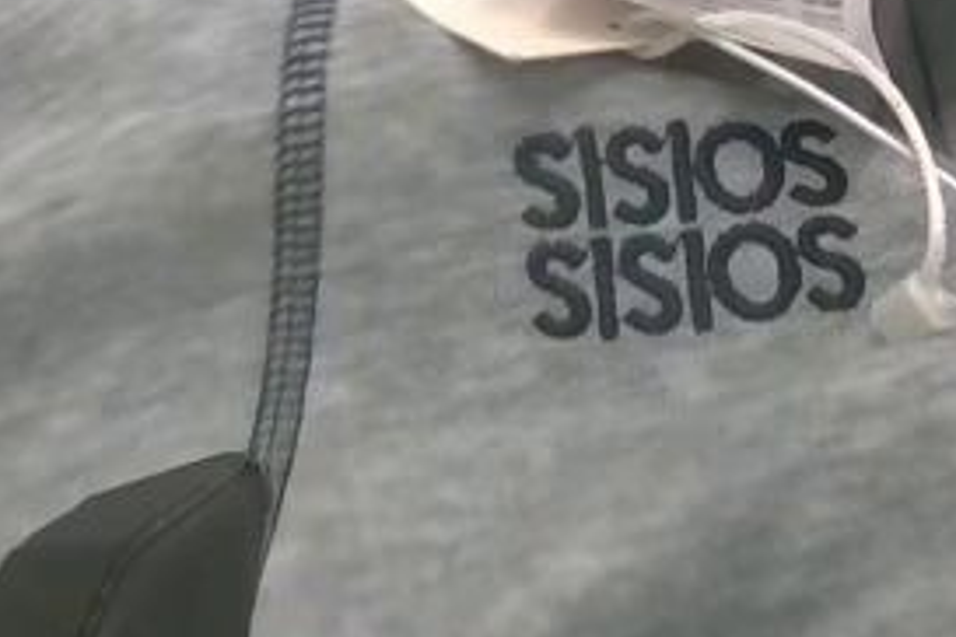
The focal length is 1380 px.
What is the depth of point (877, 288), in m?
0.16
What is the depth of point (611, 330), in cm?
16.1
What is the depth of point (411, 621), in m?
0.14
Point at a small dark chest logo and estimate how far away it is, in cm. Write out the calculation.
Position in the image: (663, 243)
Endpoints: (536, 238), (836, 213)
Span in the image = √((836 − 536)² + (238 − 213)²) = 301 px
Actual span ≈ 3.6 cm
Distance from the camera = focal length × actual span ÷ span in the image = 1380 × 3.6 ÷ 301 = 16.5 cm
